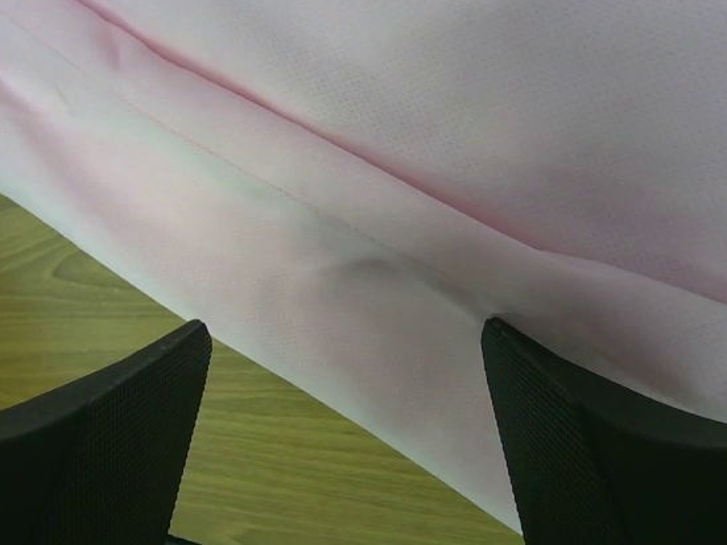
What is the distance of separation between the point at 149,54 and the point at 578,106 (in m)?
0.133

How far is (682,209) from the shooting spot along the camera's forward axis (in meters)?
0.115

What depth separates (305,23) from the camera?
0.449 feet

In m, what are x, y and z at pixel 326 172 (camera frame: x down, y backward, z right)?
(-0.029, -0.151, -0.011)

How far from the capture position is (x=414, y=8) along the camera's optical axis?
0.401ft

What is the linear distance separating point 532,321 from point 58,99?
18.7 cm

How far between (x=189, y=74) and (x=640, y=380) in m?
0.158

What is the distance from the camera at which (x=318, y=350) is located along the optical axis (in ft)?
0.596

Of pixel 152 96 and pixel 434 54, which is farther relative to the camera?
pixel 152 96

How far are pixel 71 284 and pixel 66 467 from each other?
20.0 centimetres

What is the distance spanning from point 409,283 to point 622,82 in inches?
3.02

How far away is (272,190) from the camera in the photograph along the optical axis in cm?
16.4

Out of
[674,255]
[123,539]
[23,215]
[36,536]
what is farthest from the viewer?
[23,215]

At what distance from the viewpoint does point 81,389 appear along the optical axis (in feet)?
0.314

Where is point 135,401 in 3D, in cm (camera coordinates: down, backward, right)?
(2.6, -10.3, -4.6)

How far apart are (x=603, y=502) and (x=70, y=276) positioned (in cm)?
25.1

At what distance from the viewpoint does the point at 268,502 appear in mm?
257

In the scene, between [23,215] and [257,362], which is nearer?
[257,362]

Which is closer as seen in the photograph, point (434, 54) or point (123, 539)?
point (123, 539)

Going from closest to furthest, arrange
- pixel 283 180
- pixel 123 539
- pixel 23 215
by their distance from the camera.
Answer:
pixel 123 539 < pixel 283 180 < pixel 23 215

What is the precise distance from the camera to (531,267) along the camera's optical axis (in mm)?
133

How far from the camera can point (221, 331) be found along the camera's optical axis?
198mm

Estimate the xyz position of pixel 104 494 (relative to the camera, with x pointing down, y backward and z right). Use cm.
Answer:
(3.9, -9.2, -4.6)
